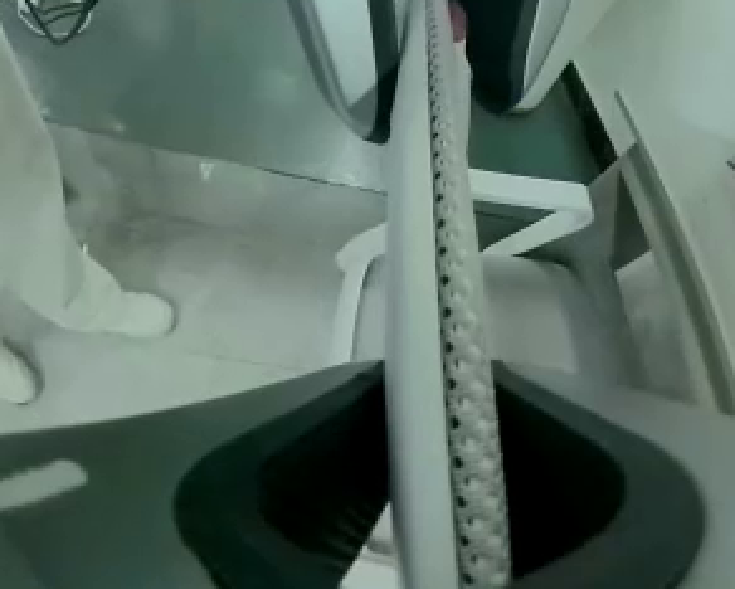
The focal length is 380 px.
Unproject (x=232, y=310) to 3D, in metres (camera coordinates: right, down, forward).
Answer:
(-0.317, 0.046, 0.924)

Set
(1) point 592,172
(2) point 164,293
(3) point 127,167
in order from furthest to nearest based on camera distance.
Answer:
(1) point 592,172, (2) point 164,293, (3) point 127,167

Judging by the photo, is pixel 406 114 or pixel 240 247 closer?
pixel 406 114

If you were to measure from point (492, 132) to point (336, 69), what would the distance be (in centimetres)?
103.9

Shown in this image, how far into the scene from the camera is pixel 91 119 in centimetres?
71.3

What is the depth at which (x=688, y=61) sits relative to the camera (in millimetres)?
643

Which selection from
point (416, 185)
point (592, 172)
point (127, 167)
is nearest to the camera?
point (416, 185)

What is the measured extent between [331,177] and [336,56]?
29.98 inches

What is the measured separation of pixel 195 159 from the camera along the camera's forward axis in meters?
0.75

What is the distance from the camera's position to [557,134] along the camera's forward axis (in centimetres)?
103.8

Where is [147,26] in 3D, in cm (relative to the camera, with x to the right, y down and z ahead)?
(-64.4, -67.2, 82.3)

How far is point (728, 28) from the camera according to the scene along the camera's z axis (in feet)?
1.66

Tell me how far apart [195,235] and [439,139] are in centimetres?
99.3

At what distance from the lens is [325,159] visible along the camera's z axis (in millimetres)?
824

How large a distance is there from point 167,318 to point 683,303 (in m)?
0.97

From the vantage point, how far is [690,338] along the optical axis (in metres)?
0.39

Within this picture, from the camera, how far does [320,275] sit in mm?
999

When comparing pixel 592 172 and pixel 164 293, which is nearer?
pixel 164 293

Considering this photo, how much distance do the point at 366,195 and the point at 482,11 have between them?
0.74 metres

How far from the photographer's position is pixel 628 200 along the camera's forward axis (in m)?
0.60

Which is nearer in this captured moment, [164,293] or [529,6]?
[529,6]

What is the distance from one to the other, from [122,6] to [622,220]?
56.37 inches

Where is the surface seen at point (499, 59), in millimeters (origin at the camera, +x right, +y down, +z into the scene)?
(42, -75, 102)
